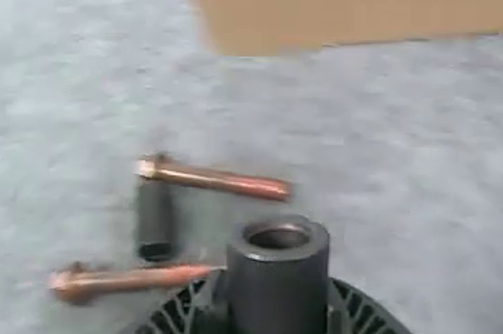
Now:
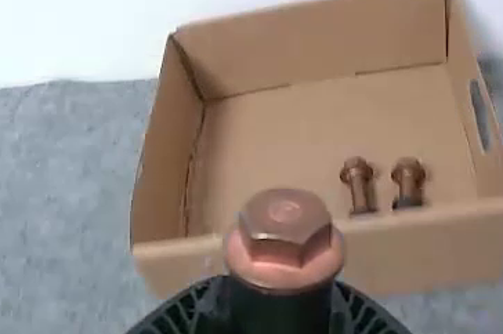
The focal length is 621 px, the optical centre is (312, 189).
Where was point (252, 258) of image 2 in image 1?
moved
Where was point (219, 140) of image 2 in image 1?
out of view
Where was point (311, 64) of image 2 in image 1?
out of view
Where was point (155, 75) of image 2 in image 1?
out of view
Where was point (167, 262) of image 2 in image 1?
out of view
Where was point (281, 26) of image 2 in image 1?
out of view
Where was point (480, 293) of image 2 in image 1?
out of view
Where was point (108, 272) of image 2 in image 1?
[157, 19]
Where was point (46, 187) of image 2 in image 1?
out of view
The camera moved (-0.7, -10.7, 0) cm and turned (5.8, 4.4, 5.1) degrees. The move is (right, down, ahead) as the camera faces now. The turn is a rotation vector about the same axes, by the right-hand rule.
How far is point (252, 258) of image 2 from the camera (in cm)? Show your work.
Same point in image 1: it moved, so can't triangulate
Depth ≈ 10.7 cm
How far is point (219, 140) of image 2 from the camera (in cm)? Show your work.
Same point in image 1: out of view, so can't triangulate
Depth ≈ 43.8 cm
